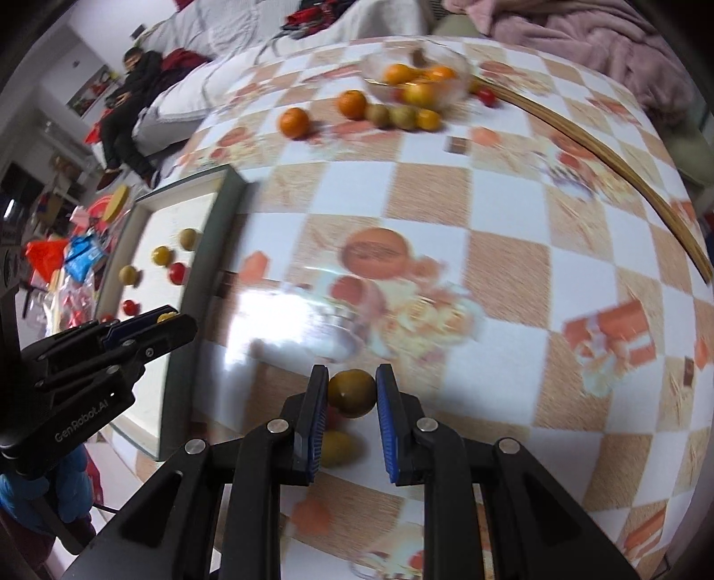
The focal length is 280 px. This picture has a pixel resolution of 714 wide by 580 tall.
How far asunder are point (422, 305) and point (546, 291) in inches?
3.56

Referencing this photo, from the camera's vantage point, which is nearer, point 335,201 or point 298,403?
point 298,403

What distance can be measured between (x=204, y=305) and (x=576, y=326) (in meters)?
0.300

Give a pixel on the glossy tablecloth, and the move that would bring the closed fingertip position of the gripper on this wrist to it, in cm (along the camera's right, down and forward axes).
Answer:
[277, 321], offset (-5.6, -2.3, 7.4)

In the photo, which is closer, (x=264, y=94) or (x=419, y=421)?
(x=419, y=421)

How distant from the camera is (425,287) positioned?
0.588ft

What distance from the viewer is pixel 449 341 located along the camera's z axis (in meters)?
0.165

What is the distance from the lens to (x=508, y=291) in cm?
16.2

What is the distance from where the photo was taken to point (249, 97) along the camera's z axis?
1.160 feet

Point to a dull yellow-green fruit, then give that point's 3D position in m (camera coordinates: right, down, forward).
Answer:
(350, 393), at (0.000, 0.039, 0.118)

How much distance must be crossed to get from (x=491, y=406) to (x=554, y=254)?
11.8cm

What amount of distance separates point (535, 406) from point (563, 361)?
0.116 ft

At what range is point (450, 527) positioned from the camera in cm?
4.0

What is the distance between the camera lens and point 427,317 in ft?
0.568

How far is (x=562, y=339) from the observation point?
0.463ft

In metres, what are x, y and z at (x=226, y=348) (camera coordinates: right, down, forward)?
(-0.102, 0.036, 0.210)

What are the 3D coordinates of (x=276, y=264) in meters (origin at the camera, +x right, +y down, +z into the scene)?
(-0.060, -0.033, 0.219)

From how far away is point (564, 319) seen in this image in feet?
0.473

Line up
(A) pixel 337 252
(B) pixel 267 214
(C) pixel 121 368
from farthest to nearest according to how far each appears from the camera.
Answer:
(B) pixel 267 214, (A) pixel 337 252, (C) pixel 121 368
